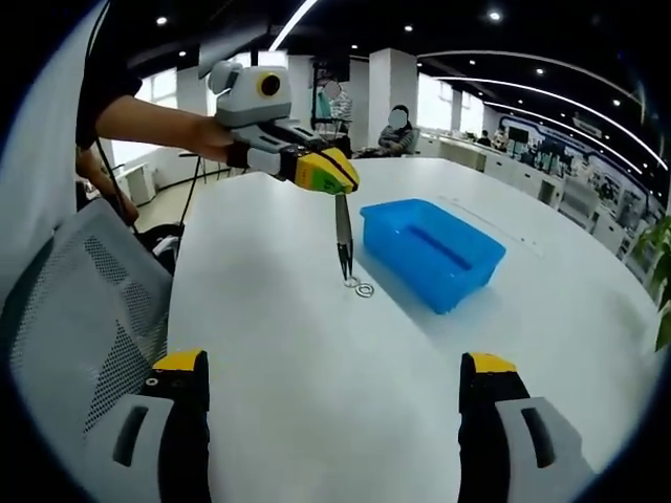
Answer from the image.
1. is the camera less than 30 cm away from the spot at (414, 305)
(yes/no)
yes
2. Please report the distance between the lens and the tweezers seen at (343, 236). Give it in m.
It's roughly 0.201 m from the lens.
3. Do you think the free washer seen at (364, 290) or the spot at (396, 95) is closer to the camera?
The free washer seen at (364, 290) is nearer.
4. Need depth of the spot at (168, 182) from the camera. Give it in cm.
Roughly 321.5 cm.
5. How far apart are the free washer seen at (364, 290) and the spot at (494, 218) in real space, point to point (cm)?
~40.0 cm
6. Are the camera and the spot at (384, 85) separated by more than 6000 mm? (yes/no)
no
